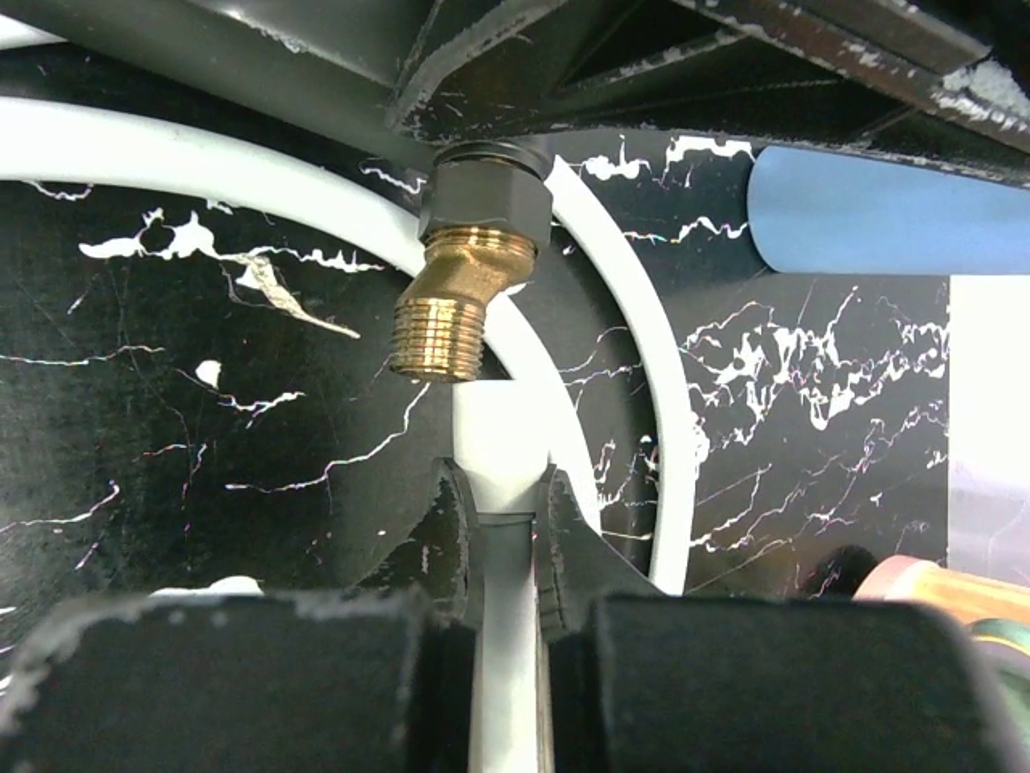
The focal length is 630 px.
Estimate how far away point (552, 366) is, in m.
0.20
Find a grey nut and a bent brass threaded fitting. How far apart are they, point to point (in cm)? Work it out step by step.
Grey nut: at (488, 194), depth: about 13.2 cm
Bent brass threaded fitting: at (473, 264), depth: about 13.4 cm
Difference across the image: about 1.5 cm
Depth difference = 13.4 - 13.2 = 0.2 cm
Straight-line distance = sqrt(difference across the image^2 + depth difference^2) = sqrt(1.5^2 + 0.2^2) = 1.5 cm
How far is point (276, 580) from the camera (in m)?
0.16
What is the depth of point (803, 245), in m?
0.27
